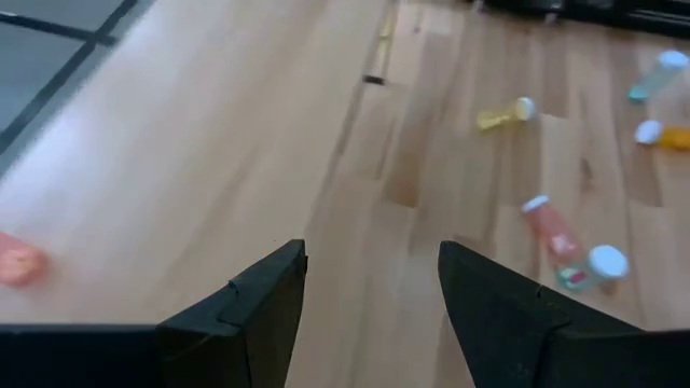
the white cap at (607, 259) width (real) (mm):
29
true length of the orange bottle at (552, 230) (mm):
72
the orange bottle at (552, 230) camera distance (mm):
359
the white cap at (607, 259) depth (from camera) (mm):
284
